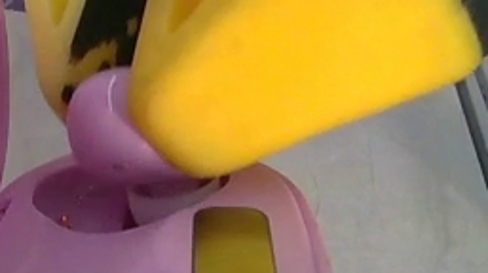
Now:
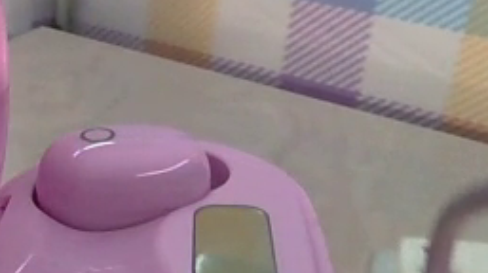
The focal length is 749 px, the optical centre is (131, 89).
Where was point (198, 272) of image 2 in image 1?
moved
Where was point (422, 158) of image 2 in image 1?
hidden
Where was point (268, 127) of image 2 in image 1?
out of view
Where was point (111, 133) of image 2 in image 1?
moved
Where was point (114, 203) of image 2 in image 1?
moved
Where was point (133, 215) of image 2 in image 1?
moved
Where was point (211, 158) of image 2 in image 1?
moved
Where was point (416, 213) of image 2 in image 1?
hidden
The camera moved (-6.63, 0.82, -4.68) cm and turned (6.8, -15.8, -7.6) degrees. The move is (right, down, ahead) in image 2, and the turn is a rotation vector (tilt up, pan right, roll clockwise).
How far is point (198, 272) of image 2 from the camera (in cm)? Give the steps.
Same point in image 1: it moved, so can't triangulate
Depth by eye ≈ 7.4 cm
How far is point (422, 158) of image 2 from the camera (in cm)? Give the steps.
Same point in image 1: hidden, so can't triangulate
Depth by eye ≈ 64.4 cm
